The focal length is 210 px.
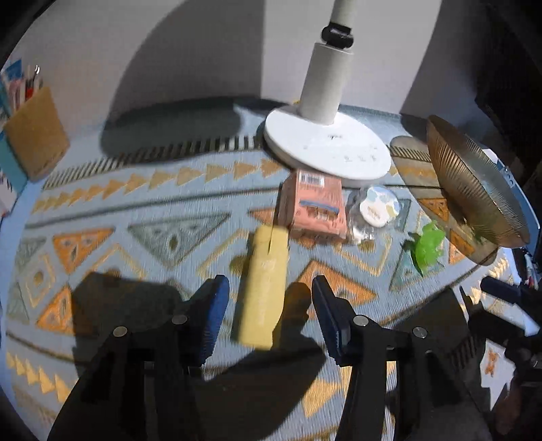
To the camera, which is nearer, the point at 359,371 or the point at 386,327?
the point at 359,371

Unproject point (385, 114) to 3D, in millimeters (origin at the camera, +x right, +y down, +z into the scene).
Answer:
(216, -207, 300)

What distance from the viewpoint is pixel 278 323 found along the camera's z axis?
11.4 centimetres

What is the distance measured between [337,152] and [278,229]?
0.116m

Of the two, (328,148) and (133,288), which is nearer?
(133,288)

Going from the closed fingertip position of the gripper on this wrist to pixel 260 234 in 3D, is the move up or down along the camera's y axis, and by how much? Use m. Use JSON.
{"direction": "up", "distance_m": 0.029}

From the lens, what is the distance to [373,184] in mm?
182

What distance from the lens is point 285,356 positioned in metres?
0.105

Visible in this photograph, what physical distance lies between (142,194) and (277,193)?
120mm

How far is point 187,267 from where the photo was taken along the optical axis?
5.10 inches

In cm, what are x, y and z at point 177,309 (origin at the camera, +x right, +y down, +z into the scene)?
(-5.6, 5.1, 11.3)

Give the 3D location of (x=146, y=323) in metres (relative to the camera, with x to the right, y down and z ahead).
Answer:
(-0.076, 0.060, 0.104)

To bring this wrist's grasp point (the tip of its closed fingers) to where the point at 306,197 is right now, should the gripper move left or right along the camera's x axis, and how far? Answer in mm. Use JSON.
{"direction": "right", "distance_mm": 28}

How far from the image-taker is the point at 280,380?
0.096 m

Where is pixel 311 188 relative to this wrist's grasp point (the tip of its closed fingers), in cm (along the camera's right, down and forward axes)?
(3.3, -6.3, 2.4)

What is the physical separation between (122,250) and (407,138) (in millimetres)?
443

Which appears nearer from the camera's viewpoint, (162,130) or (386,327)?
(386,327)

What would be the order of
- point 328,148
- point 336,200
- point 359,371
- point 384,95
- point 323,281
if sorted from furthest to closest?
point 384,95
point 328,148
point 336,200
point 323,281
point 359,371

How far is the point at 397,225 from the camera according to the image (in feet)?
0.567

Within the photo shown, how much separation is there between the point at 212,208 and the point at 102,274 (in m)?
0.102

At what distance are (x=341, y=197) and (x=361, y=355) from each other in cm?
12.1

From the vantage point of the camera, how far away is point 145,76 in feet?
0.609

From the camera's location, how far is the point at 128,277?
0.118 m

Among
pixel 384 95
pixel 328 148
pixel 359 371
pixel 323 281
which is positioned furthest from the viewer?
pixel 384 95

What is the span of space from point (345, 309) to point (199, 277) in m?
0.090

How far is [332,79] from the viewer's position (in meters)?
0.177

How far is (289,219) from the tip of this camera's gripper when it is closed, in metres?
0.044
